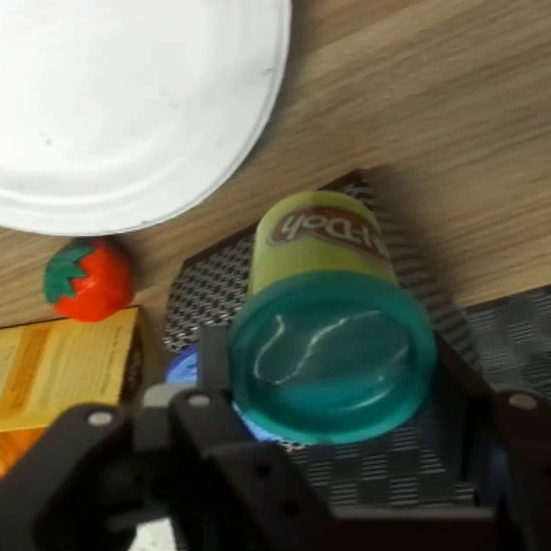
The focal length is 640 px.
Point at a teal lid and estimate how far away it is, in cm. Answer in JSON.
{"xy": [335, 355], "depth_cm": 14.6}
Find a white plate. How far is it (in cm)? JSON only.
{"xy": [49, 87], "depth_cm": 28.9}
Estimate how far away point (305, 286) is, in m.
0.141
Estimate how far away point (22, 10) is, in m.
0.265
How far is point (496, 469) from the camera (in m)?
0.106
